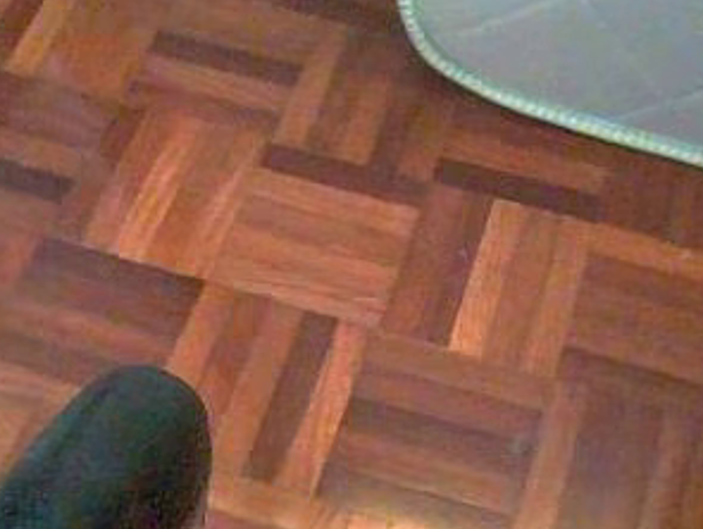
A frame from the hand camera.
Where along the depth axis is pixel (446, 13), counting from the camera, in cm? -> around 64.3 centimetres
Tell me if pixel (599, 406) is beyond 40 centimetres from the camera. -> yes
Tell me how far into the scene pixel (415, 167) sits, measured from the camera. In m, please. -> around 0.689 metres
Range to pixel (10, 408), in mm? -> around 619 millimetres
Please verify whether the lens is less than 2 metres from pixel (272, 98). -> yes
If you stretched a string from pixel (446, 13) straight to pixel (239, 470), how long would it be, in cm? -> around 31.9 centimetres
